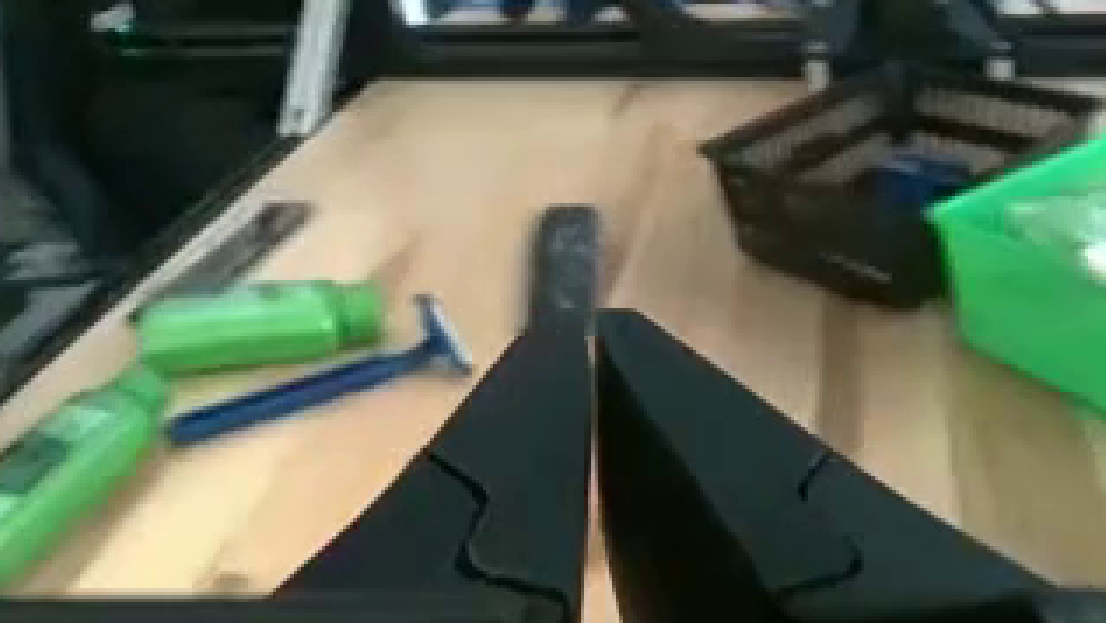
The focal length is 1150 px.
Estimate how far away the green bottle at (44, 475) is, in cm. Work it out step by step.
Actual span ≈ 3.3 cm
Endpoints: (19, 443), (80, 519)
Apparent span = √((80 − 19)² + (519 − 443)²) = 97 px
Depth = focal length × actual span / apparent span = 1150 × 3.3 / 97 = 39.1 cm
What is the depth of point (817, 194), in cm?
45.9
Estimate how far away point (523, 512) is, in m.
0.07
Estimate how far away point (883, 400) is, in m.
0.40
